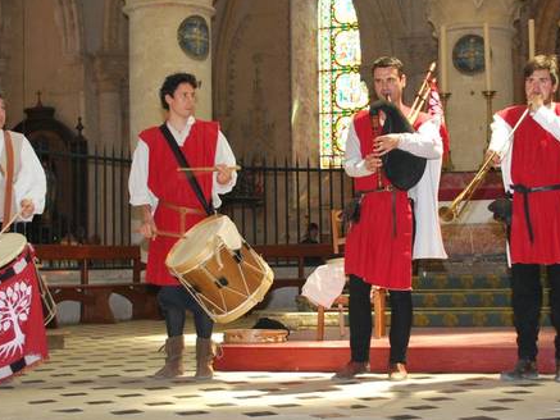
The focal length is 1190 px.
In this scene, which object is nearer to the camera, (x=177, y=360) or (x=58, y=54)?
(x=177, y=360)

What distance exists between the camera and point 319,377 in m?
7.57

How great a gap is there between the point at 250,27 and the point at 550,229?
67.3 feet

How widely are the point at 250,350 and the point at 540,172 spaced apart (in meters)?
2.47

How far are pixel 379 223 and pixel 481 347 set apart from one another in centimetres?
131

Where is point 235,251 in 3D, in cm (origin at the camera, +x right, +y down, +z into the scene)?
(-26, 24, 685)

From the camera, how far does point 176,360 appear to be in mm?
7440

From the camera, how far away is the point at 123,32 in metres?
23.8

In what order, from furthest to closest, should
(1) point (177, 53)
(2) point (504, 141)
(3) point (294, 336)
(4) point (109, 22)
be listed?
(4) point (109, 22) → (1) point (177, 53) → (3) point (294, 336) → (2) point (504, 141)

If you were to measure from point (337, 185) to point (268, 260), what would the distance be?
7699 millimetres

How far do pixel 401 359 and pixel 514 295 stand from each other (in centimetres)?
85

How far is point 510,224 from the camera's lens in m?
6.77

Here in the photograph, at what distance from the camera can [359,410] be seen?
5.76 m

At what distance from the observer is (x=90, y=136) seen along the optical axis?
23576mm

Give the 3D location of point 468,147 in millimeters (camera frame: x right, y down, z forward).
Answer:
(2507, -827, 15678)

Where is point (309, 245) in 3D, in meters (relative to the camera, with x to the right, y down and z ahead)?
(0.42, 0.50, 16.99)

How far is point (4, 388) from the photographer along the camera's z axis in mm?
7213

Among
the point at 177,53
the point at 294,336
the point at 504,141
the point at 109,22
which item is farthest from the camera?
the point at 109,22

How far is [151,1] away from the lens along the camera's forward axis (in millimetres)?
14607

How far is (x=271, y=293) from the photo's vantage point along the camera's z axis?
1677 cm

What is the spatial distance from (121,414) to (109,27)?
60.9ft

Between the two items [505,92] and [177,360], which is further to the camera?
[505,92]

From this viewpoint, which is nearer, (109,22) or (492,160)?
(492,160)
